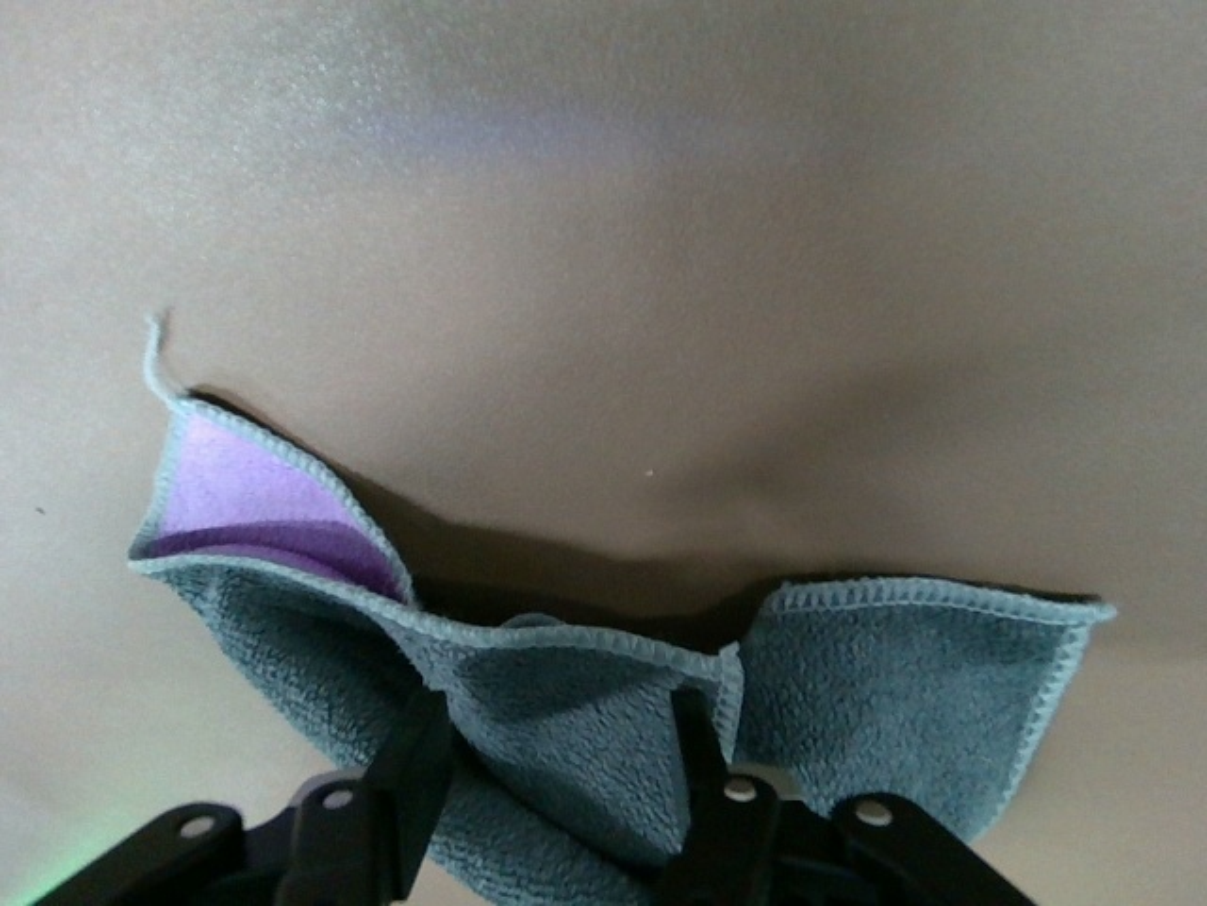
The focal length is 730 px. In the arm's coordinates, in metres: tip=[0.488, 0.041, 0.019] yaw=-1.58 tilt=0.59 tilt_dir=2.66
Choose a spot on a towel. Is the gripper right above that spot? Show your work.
Towel: pixel (566, 727)
Spot straight below the gripper: (565, 707)
Offset right in the picture ≈ 0.001 m
Offset up in the picture ≈ -0.005 m
Picture right, in the arm's axes = (cos(yaw), sin(yaw)) = (cos(-1.58), sin(-1.58)) = (-0.009, -1.000)
Picture up, in the arm's axes = (-sin(yaw), cos(yaw)) = (1.000, -0.009)
Move = offset right × picture right + offset up × picture up = 0.001 × (-0.009, -1.000) + (-0.005) × (1.000, -0.009) = (-0.005, -0.001) m
New position = tip + move = (0.488, 0.041) + (-0.005, -0.001) = (0.483, 0.040) m
Length of the move = √((-0.005)² + (-0.001)²) = 0.005 m
Lined up (within 0.02 m)? 0.005 < 0.02, so yes
